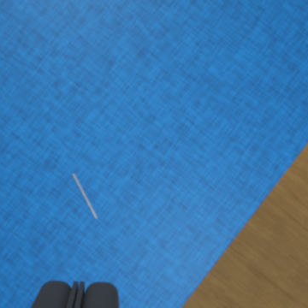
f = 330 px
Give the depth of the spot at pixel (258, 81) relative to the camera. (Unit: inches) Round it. It's roughly 18 in from the lens.
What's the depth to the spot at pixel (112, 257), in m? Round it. It's 0.42 m away.
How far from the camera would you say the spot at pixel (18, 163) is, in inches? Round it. The spot at pixel (18, 163) sits about 16 in away.
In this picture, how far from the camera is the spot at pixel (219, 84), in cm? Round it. Around 45 cm.
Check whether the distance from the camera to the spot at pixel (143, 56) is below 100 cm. Yes.
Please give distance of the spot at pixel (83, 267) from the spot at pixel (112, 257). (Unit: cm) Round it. Just about 4 cm.
